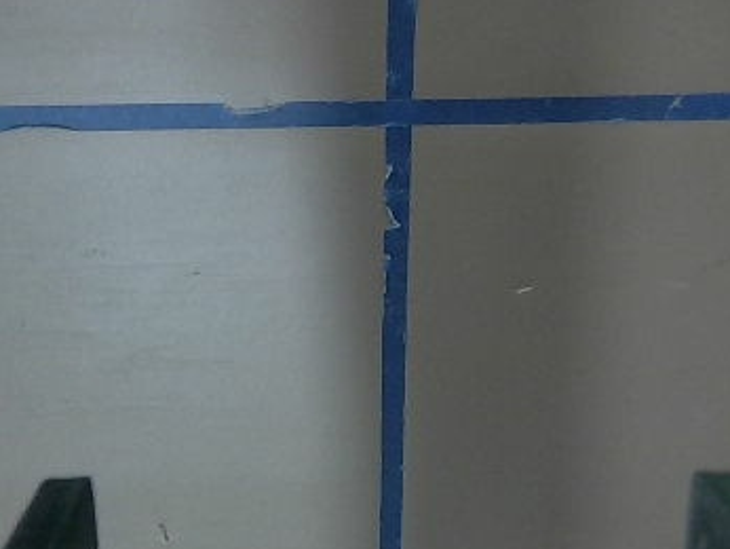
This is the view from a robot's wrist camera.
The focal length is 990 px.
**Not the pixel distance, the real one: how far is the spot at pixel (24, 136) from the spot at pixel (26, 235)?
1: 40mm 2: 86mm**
1

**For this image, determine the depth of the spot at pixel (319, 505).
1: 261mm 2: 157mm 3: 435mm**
3

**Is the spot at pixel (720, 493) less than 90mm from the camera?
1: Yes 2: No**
2

